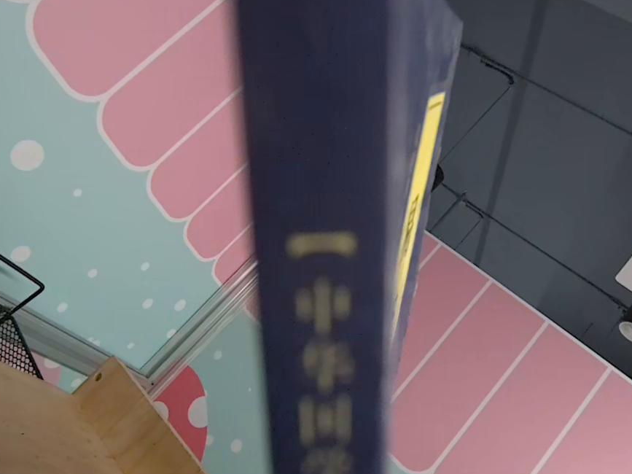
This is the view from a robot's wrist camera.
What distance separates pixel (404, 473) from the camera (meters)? 0.670 m or so.
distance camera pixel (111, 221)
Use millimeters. It's about 622 mm away.
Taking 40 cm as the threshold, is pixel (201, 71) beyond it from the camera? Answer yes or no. Yes
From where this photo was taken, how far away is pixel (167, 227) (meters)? Close to 0.693 m.
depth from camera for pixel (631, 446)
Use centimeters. Maybe 63.2 cm.
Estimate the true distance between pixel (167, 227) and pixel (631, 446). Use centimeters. It comes to 70.3 cm.
